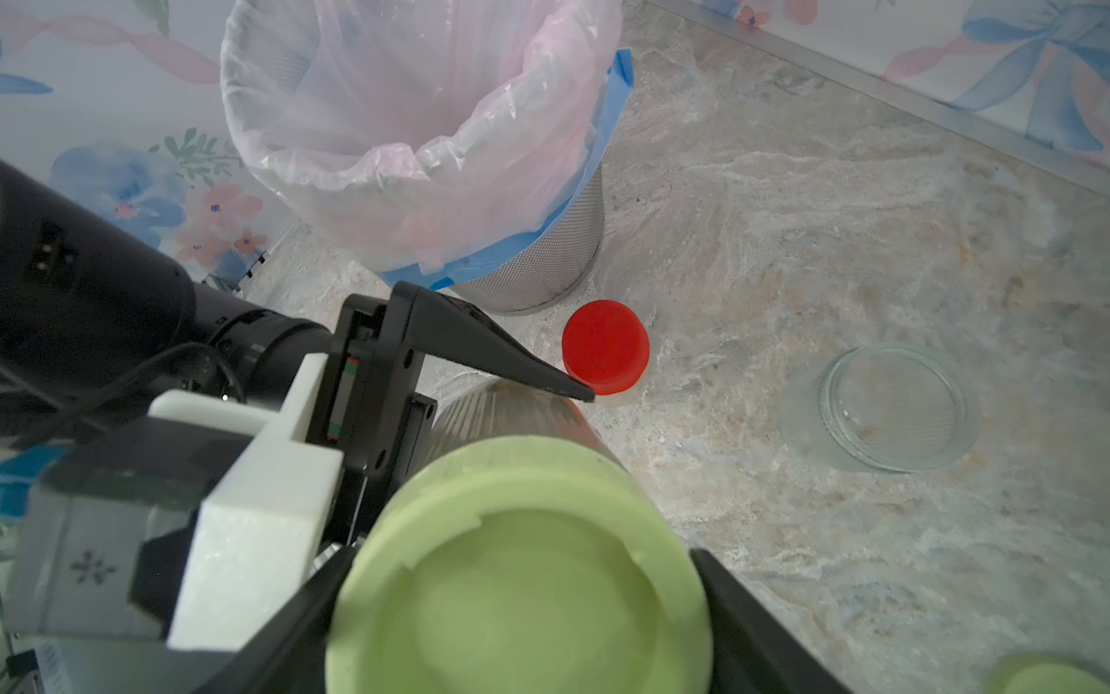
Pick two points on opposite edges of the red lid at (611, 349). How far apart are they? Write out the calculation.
Actual size ≈ 7.1 cm
Opposite edges: (569, 320), (643, 372)
Apparent size = √((643 − 569)² + (372 − 320)²) = 90 px
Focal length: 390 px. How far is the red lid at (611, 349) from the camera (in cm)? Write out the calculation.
Distance = focal length × actual size / apparent size = 390 × 7.1 / 90 = 30.8 cm
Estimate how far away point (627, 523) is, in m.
0.068
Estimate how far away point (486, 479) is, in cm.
6.6
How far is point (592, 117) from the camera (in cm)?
26.8
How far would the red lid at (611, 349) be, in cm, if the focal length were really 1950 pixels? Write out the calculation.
Distance = focal length × actual size / apparent size = 1950 × 7.1 / 90 = 153.8 cm
